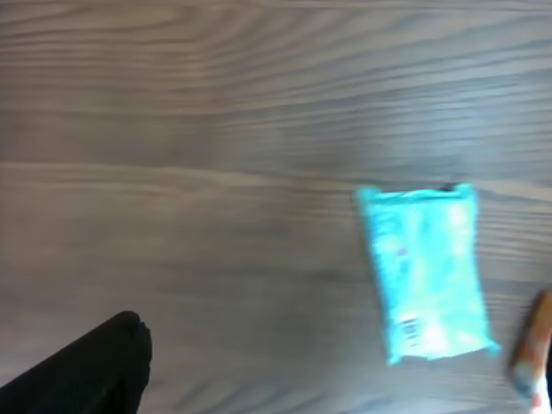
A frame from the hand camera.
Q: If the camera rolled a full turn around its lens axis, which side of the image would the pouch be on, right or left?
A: right
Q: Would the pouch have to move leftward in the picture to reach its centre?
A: yes
